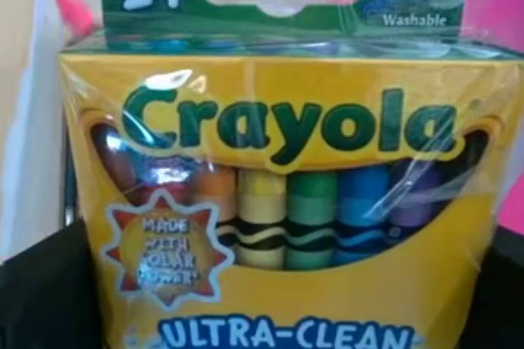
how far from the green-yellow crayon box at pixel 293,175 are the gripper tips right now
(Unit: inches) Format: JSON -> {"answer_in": 1.6}
